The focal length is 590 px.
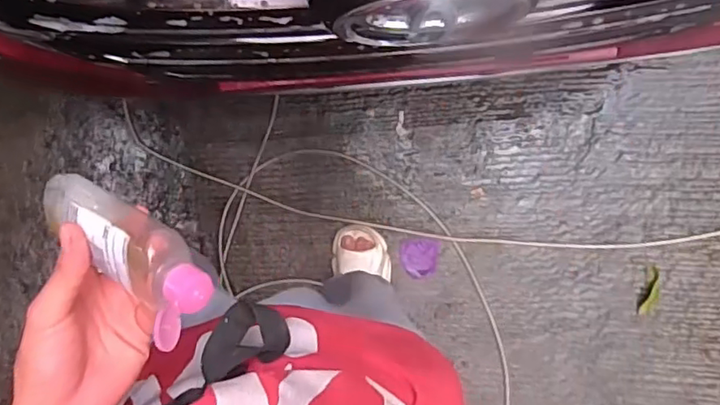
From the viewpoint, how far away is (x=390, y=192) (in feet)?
4.111

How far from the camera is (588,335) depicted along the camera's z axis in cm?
127.4

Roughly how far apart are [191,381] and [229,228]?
2.653 ft

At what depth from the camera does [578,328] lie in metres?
1.275

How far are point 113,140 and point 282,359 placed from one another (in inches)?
34.87

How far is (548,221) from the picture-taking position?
125.4 centimetres

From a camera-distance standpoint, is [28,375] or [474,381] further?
[474,381]

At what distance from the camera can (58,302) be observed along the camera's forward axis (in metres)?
0.321

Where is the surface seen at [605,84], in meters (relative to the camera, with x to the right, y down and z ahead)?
(0.474, -0.232, 1.216)

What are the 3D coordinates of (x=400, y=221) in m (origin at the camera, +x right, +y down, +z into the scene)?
(0.080, 0.040, 1.261)

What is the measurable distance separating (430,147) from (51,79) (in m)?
0.773

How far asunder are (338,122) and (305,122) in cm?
6.9

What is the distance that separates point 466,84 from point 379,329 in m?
0.767

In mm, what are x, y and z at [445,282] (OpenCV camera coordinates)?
(172, 166, 1268)

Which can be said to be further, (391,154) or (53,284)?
(391,154)

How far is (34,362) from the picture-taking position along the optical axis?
321 mm

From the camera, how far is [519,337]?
4.197 feet

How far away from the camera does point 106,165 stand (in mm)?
1173

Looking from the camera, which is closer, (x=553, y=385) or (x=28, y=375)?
(x=28, y=375)

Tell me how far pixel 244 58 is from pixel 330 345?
27.4 cm

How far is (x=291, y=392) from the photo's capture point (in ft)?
1.304
